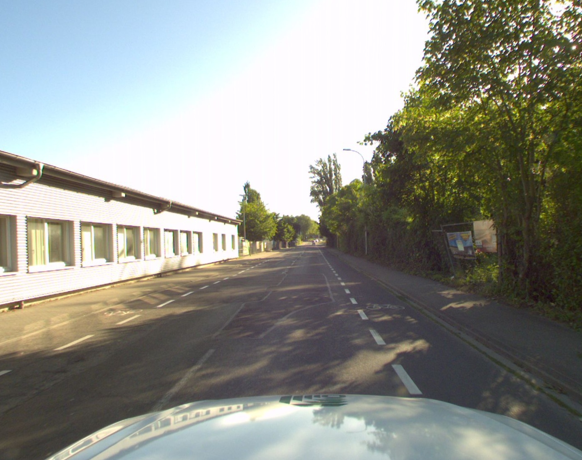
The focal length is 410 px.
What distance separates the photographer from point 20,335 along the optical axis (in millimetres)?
7937

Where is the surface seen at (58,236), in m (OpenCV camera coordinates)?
(-7.28, 0.22, 13.09)

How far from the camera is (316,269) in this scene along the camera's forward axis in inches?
920

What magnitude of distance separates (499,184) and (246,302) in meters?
7.04

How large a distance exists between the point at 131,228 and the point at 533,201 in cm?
1556

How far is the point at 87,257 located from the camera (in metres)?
14.7

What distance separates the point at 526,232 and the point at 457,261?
472cm

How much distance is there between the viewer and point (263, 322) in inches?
314

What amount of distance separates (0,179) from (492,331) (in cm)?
1136

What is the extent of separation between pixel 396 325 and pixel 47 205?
10361 mm

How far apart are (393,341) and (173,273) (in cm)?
1811

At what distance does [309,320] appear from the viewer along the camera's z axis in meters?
8.01

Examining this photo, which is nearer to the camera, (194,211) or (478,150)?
(478,150)

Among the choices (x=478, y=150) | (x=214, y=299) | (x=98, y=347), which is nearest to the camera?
(x=98, y=347)

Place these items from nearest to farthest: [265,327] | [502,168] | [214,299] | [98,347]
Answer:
[98,347] < [265,327] < [502,168] < [214,299]

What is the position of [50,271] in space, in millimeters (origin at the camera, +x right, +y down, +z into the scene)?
(-6853, 1194, 11923)

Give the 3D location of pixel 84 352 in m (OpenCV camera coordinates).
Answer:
(-3.13, 1.85, 6.29)

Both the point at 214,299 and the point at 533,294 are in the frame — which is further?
the point at 214,299

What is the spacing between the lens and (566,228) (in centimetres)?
697

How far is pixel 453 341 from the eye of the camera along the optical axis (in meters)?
6.23

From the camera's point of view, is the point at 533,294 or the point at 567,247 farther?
the point at 533,294

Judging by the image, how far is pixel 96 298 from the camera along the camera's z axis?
12892mm

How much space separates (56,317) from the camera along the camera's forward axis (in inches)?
386
